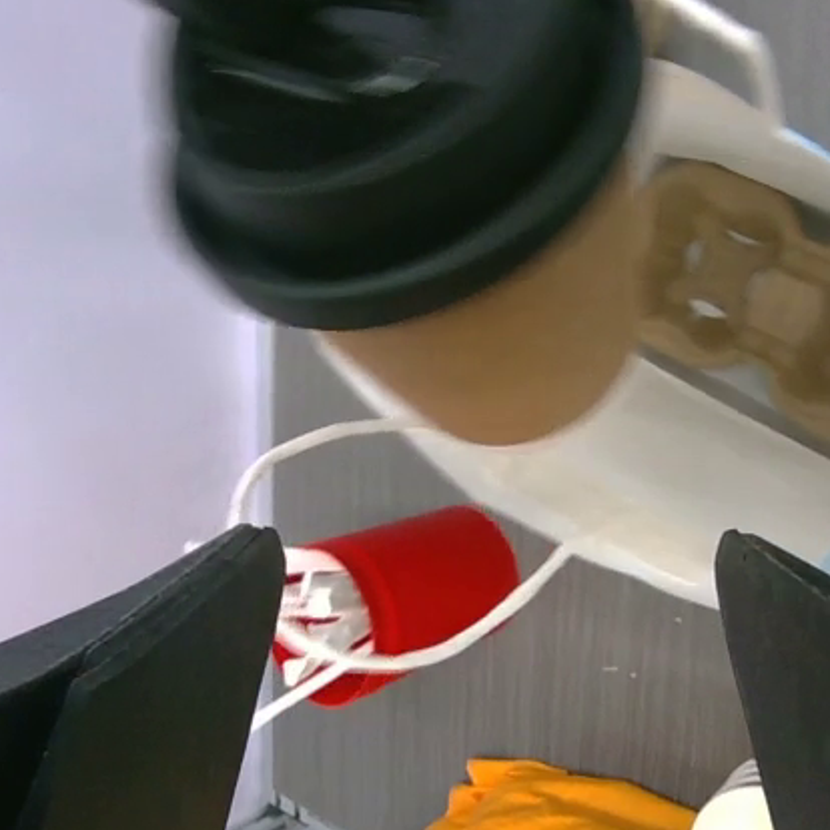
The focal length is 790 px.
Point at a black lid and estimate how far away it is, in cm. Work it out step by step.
Location: (418, 119)
Endpoints: (178, 147), (623, 140)
Span in pixels = sqrt((623 - 178)^2 + (147 - 140)^2) = 445 px
Real span: about 6.9 cm
Depth = focal length * real span / span in pixels = 790 * 6.9 / 445 = 12.2 cm
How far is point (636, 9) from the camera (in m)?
0.12
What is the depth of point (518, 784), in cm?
57.2
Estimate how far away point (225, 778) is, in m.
0.12
